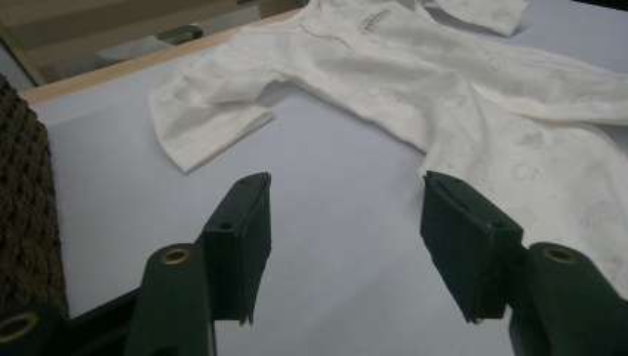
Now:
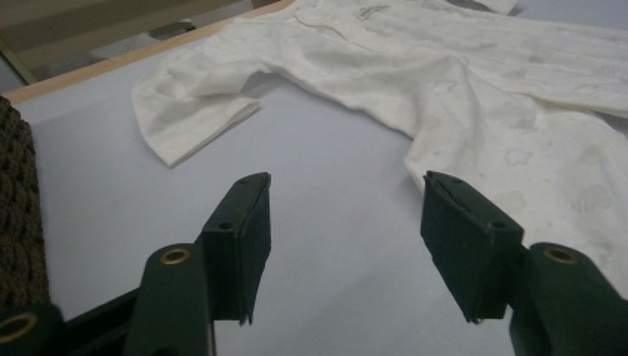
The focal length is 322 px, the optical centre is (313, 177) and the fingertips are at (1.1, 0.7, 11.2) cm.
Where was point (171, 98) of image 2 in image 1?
[187, 104]
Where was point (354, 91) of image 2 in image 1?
[367, 102]
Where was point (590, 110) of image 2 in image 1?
[589, 124]
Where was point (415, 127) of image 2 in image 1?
[426, 141]
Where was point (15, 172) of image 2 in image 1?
[34, 174]
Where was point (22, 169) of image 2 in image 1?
[41, 171]
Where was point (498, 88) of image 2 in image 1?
[501, 106]
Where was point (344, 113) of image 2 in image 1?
[357, 124]
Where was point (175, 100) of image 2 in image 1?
[191, 106]
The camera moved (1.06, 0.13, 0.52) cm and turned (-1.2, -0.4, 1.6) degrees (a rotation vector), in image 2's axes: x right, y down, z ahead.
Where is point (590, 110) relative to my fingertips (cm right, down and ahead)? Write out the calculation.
Match in image 1: (589, 124)
Lens distortion: small
With the camera's turn undone = (589, 124) rotated by (1.2, 0.4, -1.6) degrees = (592, 109)
Disparity in x = 592 - 590 = 2 px, too small to triangulate
Depth by eye: about 22.3 cm
Right of the camera: about 19.4 cm
Down from the camera: about -4.7 cm
From the fingertips = (right, down, depth) - fingertips = (19.4, -4.7, 22.3) - (1.1, 0.7, 11.2) = (18.3, -5.4, 11.1) cm
Would closing now pinch that exact spot? no
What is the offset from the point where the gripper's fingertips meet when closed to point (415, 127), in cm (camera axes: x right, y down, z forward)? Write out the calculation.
Match in image 1: (426, 141)
Lens distortion: small
With the camera's turn undone = (426, 141) rotated by (1.2, 0.4, -1.6) degrees = (428, 131)
Disparity in x = 428 - 415 = 13 px
Pixels from centre = 428 - 313 = 115 px
Depth = (focal length * move right - pixels from centre * move ahead) / disparity = (322 * 1.06 - 115 * 0.52) / 13 = (341.32 - 59.8) / 13 = 281.52 / 13 = 21.7 cm
Right of the camera = (x - centre x) * depth / focal length = (415 - 313) * 21.7 / 322 = 6.9 cm
Down from the camera = (y - centre y) * depth / focal length = (127 - 177) * 21.7 / 322 = -3.4 cm
From the fingertips = (right, down, depth) - fingertips = (6.9, -3.4, 21.7) - (1.1, 0.7, 11.2) = (5.8, -4.1, 10.5) cm
Would closing now pinch that exact spot? no
